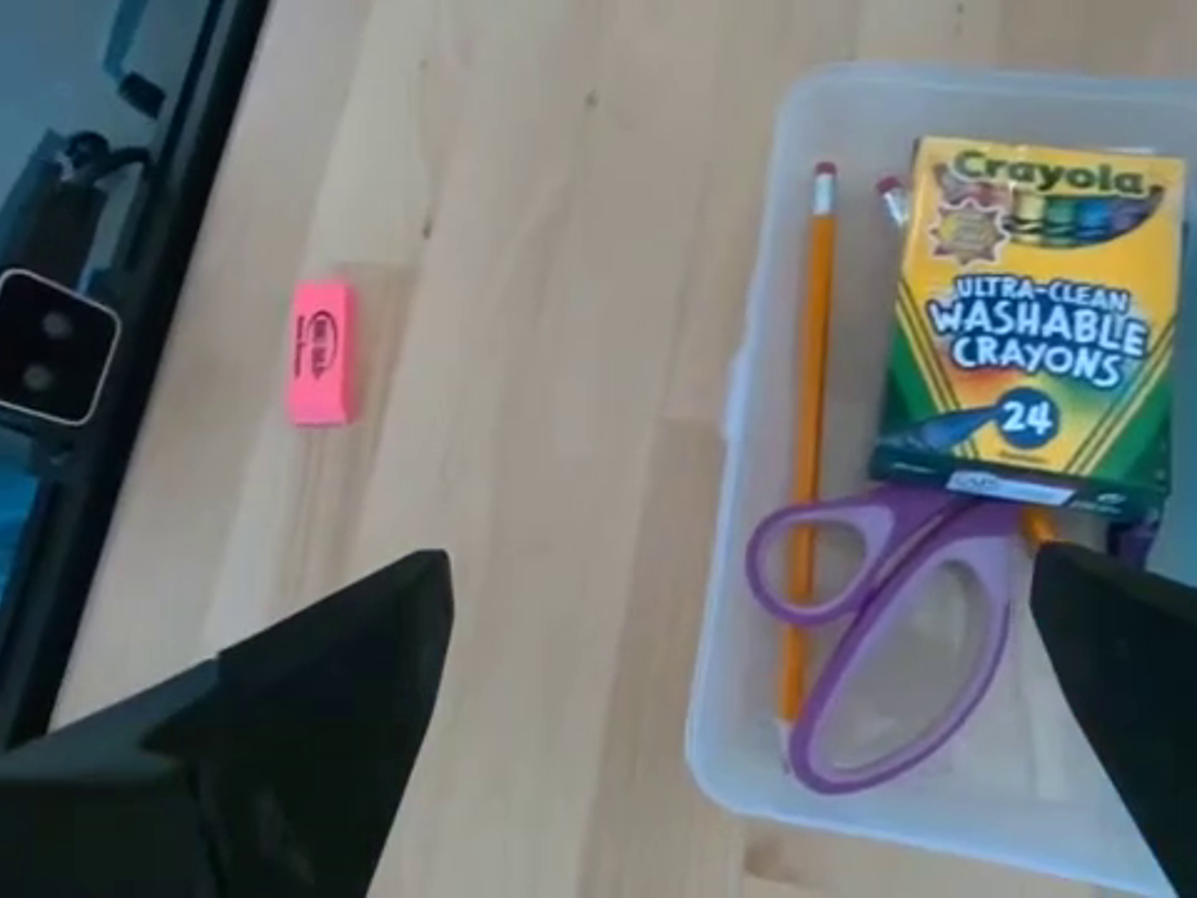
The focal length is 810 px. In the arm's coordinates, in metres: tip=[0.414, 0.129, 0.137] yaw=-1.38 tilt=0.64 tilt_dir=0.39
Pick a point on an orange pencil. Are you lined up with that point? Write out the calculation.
Orange pencil: at (811, 425)
Where the gripper would land, going straight down: (772, 632)
Offset right in the image: about 0.013 m
Offset up in the image: about 0.063 m
Image right, in the arm's axes = (cos(yaw), sin(yaw)) = (cos(-1.38), sin(-1.38)) = (0.190, -0.982)
Image up, in the arm's axes = (-sin(yaw), cos(yaw)) = (0.982, 0.190)
Move = offset right * image right + offset up * image up = 0.013 * (0.190, -0.982) + 0.063 * (0.982, 0.190) = (0.064, -0.001) m
New position = tip + move = (0.414, 0.129) + (0.064, -0.001) = (0.478, 0.128) m
Distance to move = sqrt(0.064^2 + (-0.001)^2) = 0.064 m
Lined up (within 0.02 m)? 0.064 >= 0.02, so no
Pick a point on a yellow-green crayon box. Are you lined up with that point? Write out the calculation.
Yellow-green crayon box: at (1028, 310)
Where the gripper would land, going straight down: (772, 632)
Offset right in the image: about 0.069 m
Offset up in the image: about 0.080 m
Image right, in the arm's axes = (cos(yaw), sin(yaw)) = (cos(-1.38), sin(-1.38)) = (0.190, -0.982)
Image up, in the arm's axes = (-sin(yaw), cos(yaw)) = (0.982, 0.190)
Move = offset right * image right + offset up * image up = 0.069 * (0.190, -0.982) + 0.080 * (0.982, 0.190) = (0.092, -0.053) m
New position = tip + move = (0.414, 0.129) + (0.092, -0.053) = (0.506, 0.076) m
Distance to move = sqrt(0.092^2 + (-0.053)^2) = 0.106 m
Lined up (within 0.02 m)? 0.106 >= 0.02, so no
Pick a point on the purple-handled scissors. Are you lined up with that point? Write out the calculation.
Purple-handled scissors: at (886, 627)
Where the gripper would land, going straight down: (772, 632)
Offset right in the image: about 0.031 m
Offset up in the image: about 0.001 m
Image right, in the arm's axes = (cos(yaw), sin(yaw)) = (cos(-1.38), sin(-1.38)) = (0.190, -0.982)
Image up, in the arm's axes = (-sin(yaw), cos(yaw)) = (0.982, 0.190)
Move = offset right * image right + offset up * image up = 0.031 * (0.190, -0.982) + 0.001 * (0.982, 0.190) = (0.007, -0.030) m
New position = tip + move = (0.414, 0.129) + (0.007, -0.030) = (0.421, 0.099) m
Distance to move = sqrt(0.007^2 + (-0.030)^2) = 0.031 m
Lined up (within 0.02 m)? 0.031 >= 0.02, so no
